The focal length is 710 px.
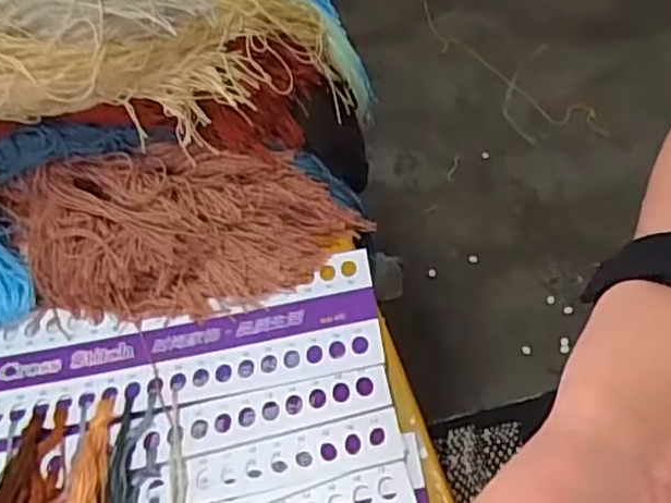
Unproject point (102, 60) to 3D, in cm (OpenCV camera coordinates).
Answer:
(-12.2, -10.0, 38.0)

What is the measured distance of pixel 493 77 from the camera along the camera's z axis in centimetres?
122.6

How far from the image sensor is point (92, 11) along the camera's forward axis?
37.3cm

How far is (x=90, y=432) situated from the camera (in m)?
0.395

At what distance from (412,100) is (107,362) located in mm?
969

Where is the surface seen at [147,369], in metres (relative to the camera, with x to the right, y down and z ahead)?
(-0.109, 0.069, 0.420)

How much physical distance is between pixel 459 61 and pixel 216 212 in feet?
2.995

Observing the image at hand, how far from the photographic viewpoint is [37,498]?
1.230 ft

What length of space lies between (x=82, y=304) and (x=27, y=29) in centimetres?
16.2

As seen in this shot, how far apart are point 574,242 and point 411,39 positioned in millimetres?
497

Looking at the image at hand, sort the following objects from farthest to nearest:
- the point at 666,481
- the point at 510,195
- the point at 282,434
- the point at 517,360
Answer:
the point at 510,195 > the point at 517,360 > the point at 282,434 > the point at 666,481

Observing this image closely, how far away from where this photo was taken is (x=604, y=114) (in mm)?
1173

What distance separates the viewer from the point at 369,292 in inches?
16.74

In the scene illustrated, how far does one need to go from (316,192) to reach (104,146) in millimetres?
128

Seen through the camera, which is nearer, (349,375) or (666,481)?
(666,481)

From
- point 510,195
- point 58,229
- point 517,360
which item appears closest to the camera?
point 58,229

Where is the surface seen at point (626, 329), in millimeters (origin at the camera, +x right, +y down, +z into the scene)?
(94, 25, 224)

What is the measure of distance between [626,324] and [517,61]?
109.6 cm

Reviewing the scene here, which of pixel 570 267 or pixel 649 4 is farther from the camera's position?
pixel 649 4

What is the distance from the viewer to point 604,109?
1187 mm

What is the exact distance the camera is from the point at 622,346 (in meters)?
0.219

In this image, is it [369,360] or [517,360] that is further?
[517,360]

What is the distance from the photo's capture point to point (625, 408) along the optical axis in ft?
0.675
